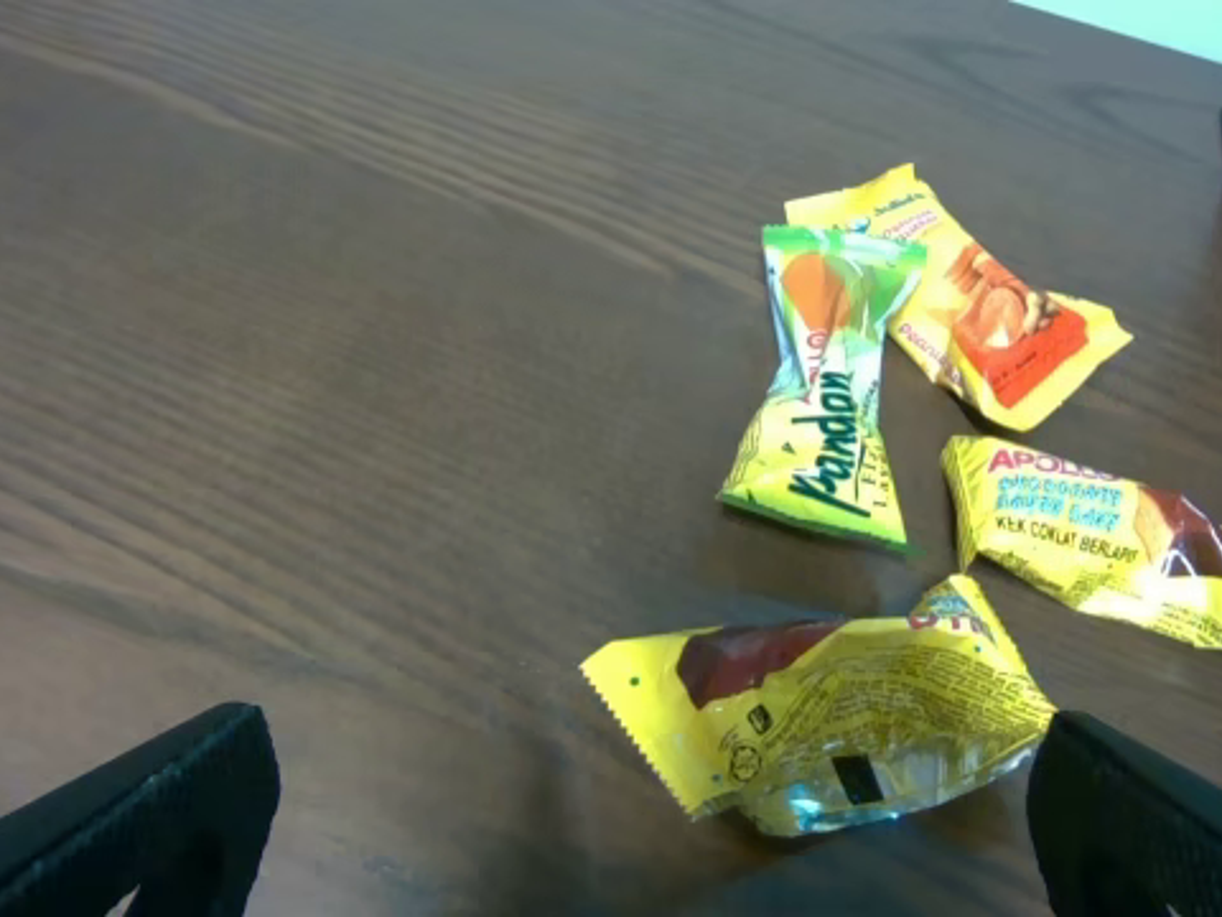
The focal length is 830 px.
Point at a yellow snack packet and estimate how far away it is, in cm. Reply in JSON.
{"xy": [821, 724], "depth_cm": 18.1}
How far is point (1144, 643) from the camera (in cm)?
24.2
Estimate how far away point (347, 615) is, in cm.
21.6
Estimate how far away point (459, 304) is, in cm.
29.0
